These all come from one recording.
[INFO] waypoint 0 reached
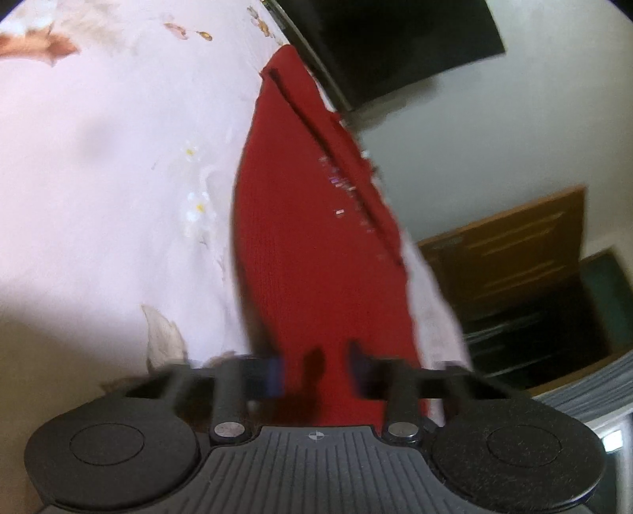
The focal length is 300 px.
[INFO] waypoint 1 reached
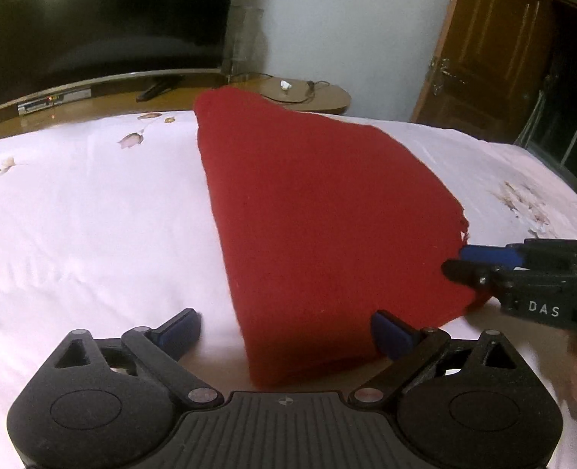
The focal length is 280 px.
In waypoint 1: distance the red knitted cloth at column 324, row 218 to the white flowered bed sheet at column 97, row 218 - 6.7 inches
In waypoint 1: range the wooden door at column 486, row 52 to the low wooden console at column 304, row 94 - 41.6 inches
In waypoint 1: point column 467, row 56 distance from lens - 38.1 inches
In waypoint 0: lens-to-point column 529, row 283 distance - 71.5 inches
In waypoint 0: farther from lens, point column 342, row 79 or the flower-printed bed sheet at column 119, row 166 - Point column 342, row 79
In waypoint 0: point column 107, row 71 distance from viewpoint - 3.1 inches
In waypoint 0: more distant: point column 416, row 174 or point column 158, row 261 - Point column 416, row 174
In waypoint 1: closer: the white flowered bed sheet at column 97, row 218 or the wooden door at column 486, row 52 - The white flowered bed sheet
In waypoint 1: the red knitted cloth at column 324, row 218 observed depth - 6.9 inches
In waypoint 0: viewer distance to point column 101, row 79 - 3.0 inches
